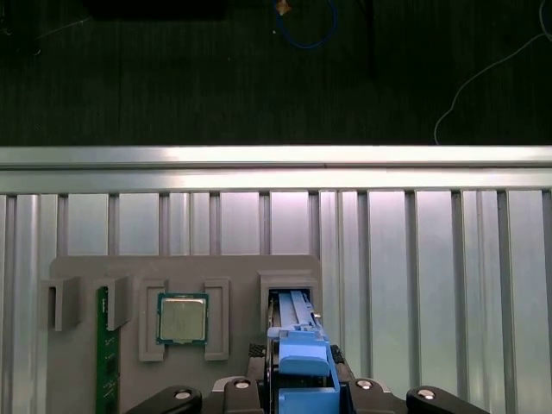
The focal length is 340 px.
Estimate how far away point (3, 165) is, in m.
0.263
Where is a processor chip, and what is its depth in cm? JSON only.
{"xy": [182, 317], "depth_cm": 24.6}
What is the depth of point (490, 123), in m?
1.143
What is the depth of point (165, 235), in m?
0.268
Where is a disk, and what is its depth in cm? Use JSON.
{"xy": [300, 358], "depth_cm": 11.8}
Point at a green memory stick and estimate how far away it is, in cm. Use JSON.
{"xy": [103, 354], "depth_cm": 23.5}
